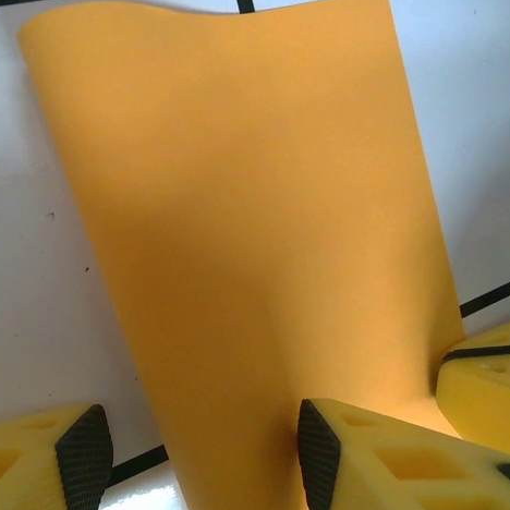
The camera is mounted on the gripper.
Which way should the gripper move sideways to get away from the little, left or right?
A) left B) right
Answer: A) left
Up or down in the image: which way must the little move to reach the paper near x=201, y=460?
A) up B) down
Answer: B) down
